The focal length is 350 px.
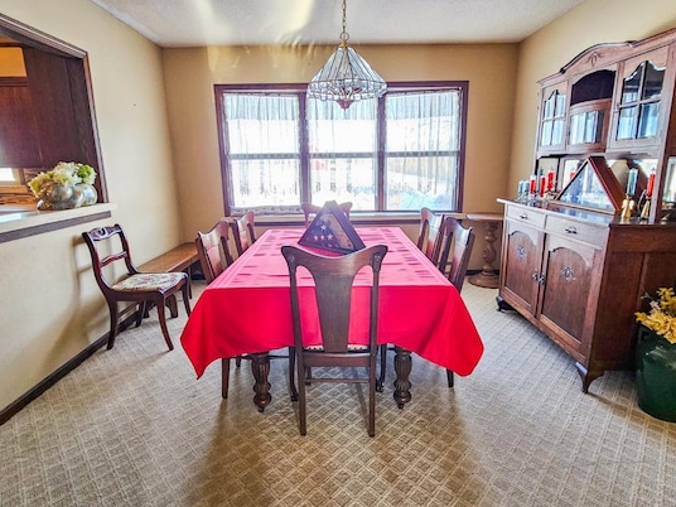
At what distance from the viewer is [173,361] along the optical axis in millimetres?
2523

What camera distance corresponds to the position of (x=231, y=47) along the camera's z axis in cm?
373

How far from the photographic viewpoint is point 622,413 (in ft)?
6.39

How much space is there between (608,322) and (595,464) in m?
0.81

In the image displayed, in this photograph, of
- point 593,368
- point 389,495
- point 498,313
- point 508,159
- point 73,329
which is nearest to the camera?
point 389,495

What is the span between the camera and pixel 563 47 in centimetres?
301

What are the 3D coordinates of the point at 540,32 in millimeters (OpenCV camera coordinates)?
(1960, -2148, 3312)

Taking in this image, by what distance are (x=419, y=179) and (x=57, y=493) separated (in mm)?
3885

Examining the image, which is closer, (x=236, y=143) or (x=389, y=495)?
(x=389, y=495)

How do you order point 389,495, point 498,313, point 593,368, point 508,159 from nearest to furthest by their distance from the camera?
point 389,495, point 593,368, point 498,313, point 508,159

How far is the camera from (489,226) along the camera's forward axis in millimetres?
3925

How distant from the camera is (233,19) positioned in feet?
9.82

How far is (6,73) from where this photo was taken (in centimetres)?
360

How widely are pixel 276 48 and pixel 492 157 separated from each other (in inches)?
106

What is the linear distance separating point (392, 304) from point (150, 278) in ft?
6.83

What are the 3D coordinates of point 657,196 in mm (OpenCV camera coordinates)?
(1750, -318, 1907)

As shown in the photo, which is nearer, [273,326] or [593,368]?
[273,326]

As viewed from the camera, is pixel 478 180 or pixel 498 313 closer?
pixel 498 313

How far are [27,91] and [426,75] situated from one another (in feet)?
13.6

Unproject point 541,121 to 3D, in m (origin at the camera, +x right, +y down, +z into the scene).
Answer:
(1.73, -1.12, 2.93)

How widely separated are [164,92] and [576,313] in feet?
14.3

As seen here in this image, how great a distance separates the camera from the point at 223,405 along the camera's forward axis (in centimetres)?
206

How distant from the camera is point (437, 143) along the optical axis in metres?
4.04
